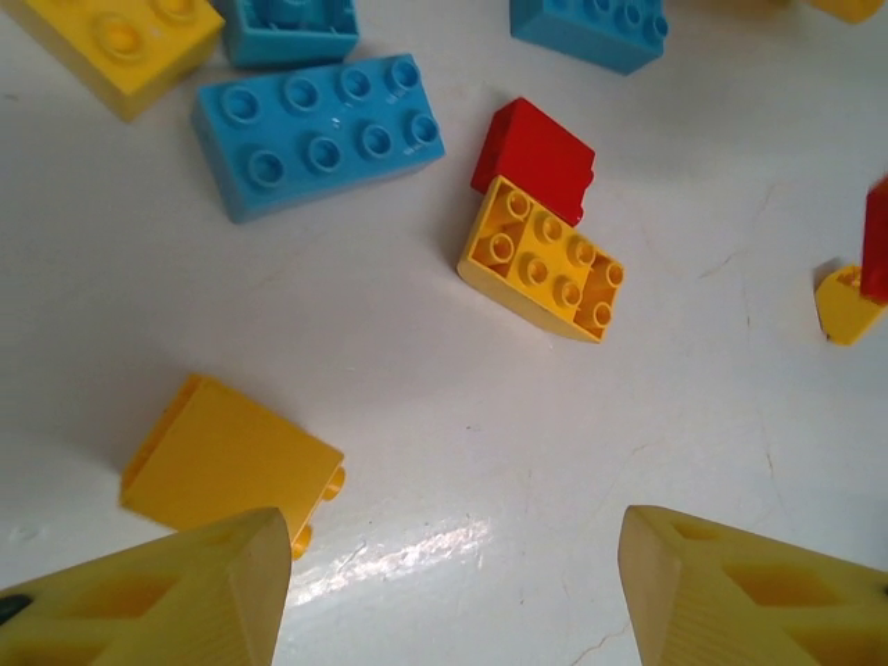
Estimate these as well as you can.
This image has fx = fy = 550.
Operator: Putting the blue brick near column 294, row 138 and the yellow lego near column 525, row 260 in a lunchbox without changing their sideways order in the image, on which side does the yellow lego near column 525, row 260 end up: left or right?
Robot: right
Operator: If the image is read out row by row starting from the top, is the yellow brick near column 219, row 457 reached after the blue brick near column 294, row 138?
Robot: yes
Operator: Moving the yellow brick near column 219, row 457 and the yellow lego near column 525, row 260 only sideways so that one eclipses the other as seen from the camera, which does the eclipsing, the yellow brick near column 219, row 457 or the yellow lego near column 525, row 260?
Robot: the yellow brick
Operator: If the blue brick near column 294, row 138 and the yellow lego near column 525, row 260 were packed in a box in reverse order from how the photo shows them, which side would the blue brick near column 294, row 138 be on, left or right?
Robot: right
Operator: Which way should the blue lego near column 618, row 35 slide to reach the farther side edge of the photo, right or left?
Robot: left
